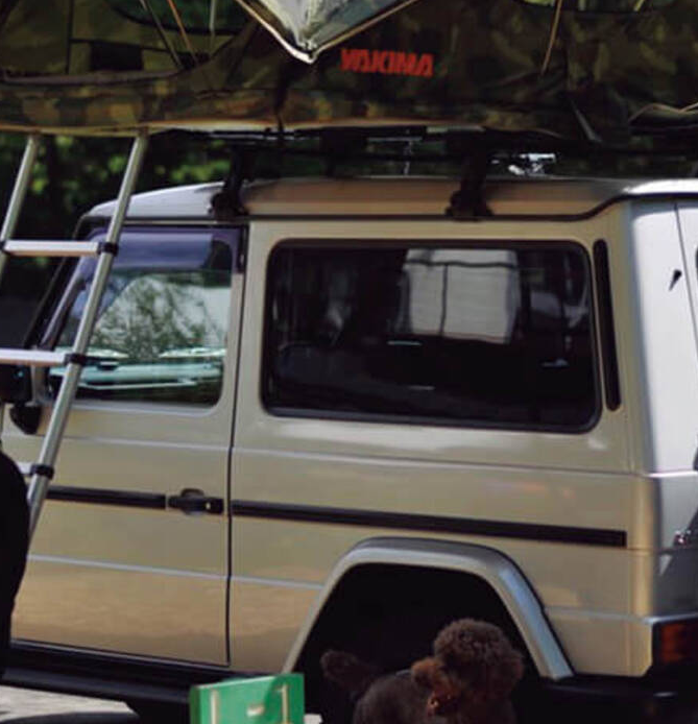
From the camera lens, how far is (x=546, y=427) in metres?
14.5

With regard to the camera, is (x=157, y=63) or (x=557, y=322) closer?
(x=557, y=322)

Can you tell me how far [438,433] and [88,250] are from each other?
1.63m

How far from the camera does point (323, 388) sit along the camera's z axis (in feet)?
51.4

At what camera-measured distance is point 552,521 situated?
563 inches

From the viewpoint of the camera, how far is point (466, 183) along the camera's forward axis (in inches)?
593

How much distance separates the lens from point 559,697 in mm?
14069

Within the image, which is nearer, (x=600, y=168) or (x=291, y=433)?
(x=291, y=433)

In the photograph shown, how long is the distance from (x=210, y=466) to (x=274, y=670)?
29.0 inches

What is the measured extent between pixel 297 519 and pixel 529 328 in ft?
3.86

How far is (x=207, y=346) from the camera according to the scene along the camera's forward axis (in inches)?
644

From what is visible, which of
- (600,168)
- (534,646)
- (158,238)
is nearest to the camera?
(534,646)

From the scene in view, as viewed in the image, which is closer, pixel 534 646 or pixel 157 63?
pixel 534 646

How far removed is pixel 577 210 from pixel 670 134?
1.82m

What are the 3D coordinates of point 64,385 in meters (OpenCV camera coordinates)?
(-0.96, 0.08, 15.72)

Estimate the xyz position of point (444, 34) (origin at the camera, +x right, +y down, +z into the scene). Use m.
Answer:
(0.32, -1.08, 15.43)

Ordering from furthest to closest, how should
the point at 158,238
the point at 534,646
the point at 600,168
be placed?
the point at 600,168, the point at 158,238, the point at 534,646

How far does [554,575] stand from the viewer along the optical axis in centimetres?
1426

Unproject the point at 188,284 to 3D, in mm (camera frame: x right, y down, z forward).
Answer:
(-573, -277, 16679)

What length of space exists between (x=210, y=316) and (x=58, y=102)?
3.04 ft

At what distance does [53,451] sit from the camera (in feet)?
50.9

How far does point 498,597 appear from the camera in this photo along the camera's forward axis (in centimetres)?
1466

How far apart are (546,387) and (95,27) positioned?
4.39m
